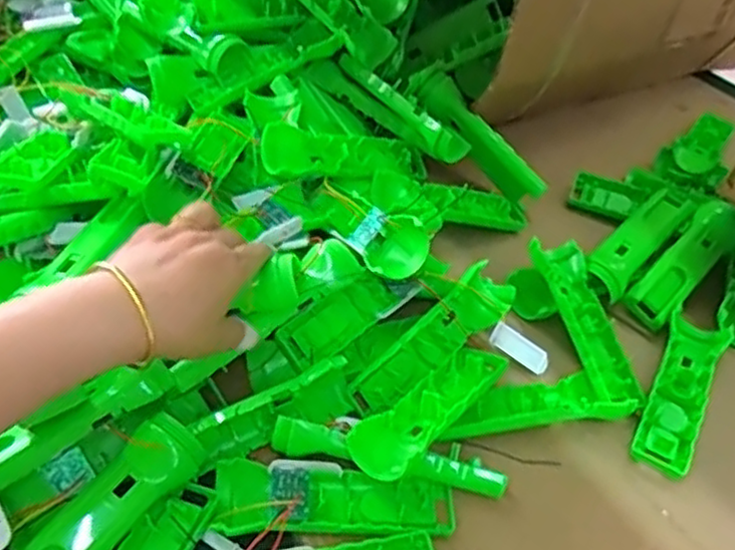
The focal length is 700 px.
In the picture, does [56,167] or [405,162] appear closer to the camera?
[56,167]

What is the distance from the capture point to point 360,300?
1.845ft

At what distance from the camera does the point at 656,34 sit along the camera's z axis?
0.811 m

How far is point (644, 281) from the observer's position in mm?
645

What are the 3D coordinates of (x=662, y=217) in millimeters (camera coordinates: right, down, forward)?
(295, -58, 703)

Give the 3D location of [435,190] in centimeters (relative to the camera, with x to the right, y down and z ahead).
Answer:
(6.5, -8.2, 67.8)

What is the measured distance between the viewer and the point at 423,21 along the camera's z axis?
31.29 inches

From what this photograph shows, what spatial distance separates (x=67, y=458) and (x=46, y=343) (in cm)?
13.1

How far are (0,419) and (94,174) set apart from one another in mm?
202

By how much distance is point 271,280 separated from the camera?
509 mm

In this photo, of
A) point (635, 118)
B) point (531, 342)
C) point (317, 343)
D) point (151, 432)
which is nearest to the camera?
point (151, 432)

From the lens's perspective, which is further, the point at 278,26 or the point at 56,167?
the point at 278,26

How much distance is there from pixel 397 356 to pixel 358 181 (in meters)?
0.197

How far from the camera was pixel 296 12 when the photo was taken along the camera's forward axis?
2.484 ft

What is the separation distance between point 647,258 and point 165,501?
477 millimetres

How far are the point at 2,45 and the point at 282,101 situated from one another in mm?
356

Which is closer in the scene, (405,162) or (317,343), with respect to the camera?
(317,343)

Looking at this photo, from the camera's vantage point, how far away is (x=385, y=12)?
2.442 feet

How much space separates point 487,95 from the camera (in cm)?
70.4

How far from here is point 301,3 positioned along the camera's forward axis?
0.745 m

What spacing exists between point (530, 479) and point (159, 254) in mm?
314

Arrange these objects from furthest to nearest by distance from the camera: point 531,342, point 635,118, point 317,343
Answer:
point 635,118
point 531,342
point 317,343

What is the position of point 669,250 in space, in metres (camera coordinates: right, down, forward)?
(0.288, -0.023, 0.671)
